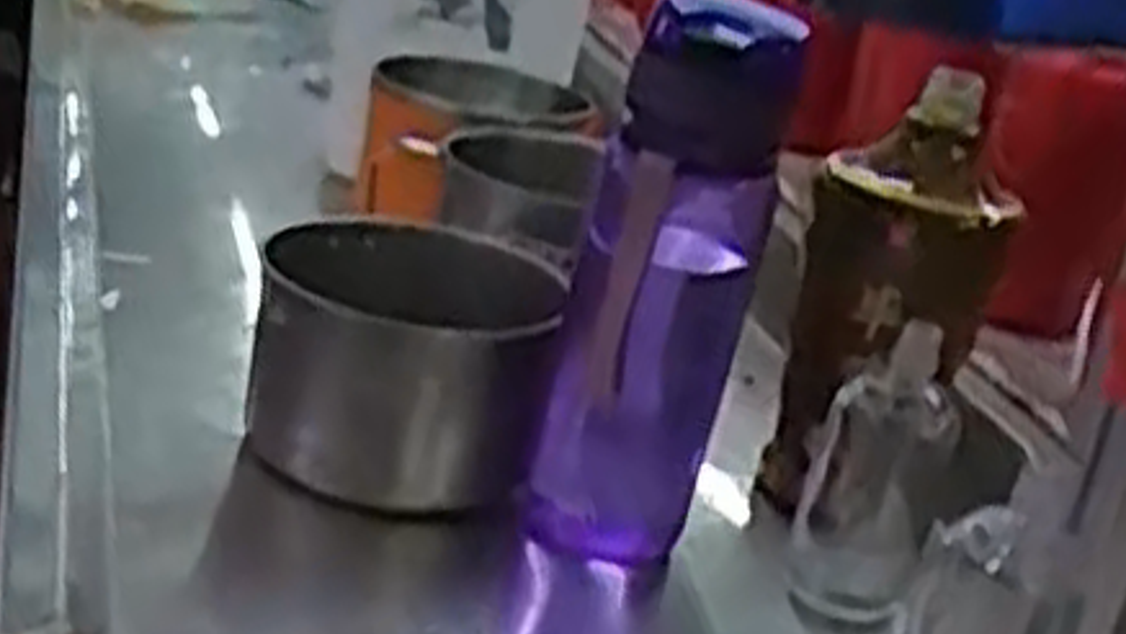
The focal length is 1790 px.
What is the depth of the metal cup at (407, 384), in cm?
80.7
